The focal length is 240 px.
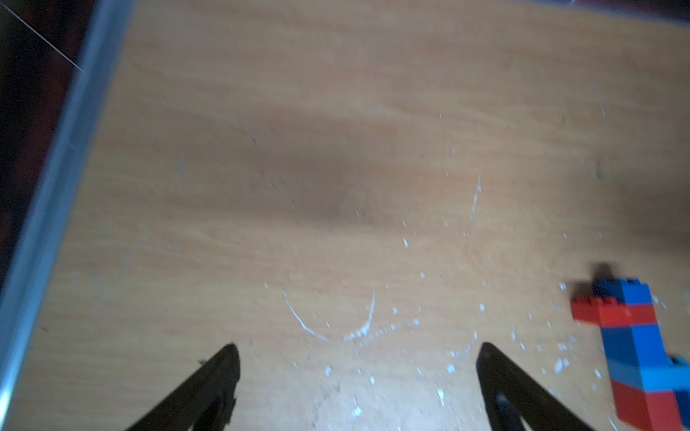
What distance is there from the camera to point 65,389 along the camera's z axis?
0.226 meters

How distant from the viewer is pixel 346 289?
10.35 inches

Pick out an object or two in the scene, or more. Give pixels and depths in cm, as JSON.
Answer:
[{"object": "giraffe", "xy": [634, 343], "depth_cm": 24.3}]

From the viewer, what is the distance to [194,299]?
249mm

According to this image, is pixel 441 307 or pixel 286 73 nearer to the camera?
pixel 441 307

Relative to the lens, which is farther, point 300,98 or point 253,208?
point 300,98

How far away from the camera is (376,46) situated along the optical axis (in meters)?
0.324

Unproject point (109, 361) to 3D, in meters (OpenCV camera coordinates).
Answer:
(-0.233, 0.131, 0.233)

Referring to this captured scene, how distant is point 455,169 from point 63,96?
0.467 meters

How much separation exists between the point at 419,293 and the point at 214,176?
0.860 ft

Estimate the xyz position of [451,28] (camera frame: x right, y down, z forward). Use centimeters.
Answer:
(14.4, -24.8, 34.0)

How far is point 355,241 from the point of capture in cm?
27.3

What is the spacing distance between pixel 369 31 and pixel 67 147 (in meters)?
0.383

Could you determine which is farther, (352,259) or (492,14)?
(492,14)

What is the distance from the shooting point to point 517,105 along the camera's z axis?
0.325 meters

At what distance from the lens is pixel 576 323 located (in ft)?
0.911

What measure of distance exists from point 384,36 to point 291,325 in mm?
361

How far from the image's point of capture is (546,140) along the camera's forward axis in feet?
1.046
